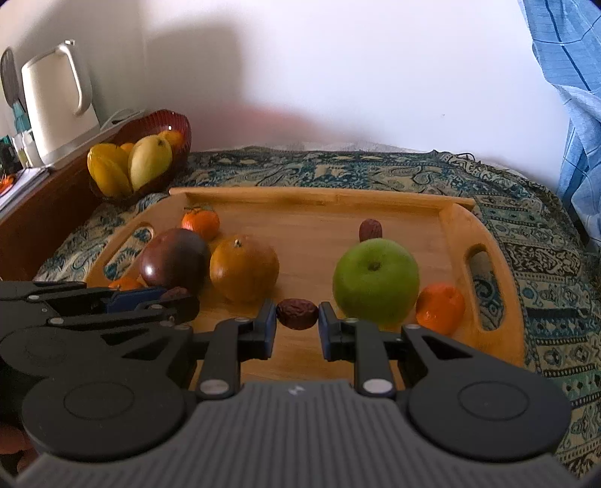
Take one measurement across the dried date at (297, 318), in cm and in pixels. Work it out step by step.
Actual span: about 1.6 cm
Edge pixels: (297, 298), (297, 330)
Span in the image = 330 - 298 = 32 px
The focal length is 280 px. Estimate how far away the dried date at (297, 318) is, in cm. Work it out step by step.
Distance = focal length * actual span / span in the image = 280 * 1.6 / 32 = 14.0 cm
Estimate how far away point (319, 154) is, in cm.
48.1
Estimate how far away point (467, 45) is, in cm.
34.7
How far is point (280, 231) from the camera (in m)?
0.28
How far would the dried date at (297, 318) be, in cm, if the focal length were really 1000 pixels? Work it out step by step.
Distance = focal length * actual span / span in the image = 1000 * 1.6 / 32 = 50.0 cm
